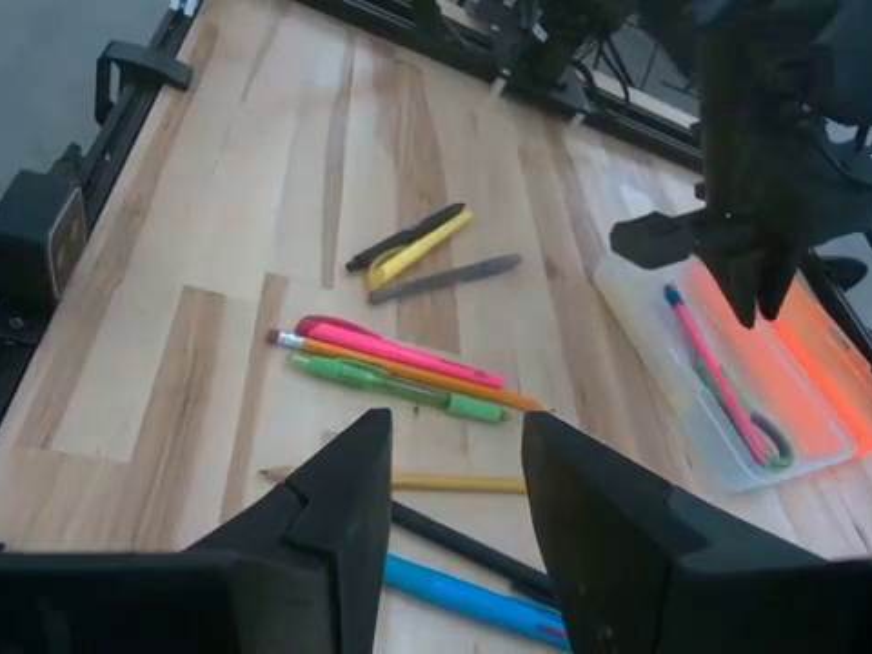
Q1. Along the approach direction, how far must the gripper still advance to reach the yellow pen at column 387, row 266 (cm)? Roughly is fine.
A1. Roughly 29 centimeters.

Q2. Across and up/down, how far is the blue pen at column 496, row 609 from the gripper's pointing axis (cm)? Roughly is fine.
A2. Right by 3 centimeters; down by 17 centimeters.

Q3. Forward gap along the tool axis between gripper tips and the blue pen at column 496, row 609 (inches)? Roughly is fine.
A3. Roughly 5 inches.

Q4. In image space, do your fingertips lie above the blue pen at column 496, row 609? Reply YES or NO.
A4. YES.

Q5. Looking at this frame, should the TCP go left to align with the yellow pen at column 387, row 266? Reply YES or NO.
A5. YES.

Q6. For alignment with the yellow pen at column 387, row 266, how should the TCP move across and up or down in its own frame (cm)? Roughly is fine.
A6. Left by 2 centimeters; down by 4 centimeters.

